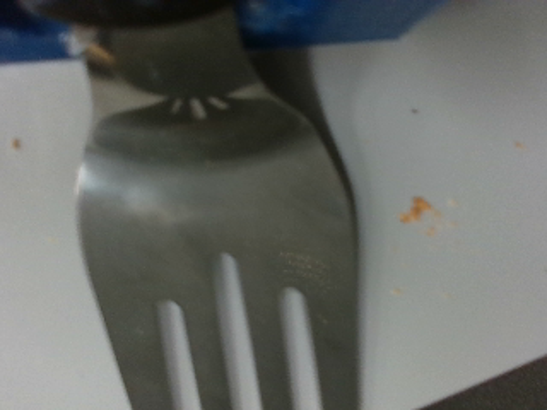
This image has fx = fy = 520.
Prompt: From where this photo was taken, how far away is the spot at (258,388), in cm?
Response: Approx. 9.4 centimetres

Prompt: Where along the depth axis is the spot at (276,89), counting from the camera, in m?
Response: Approx. 0.073 metres

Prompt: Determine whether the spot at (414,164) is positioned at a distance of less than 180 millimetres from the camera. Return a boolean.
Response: True

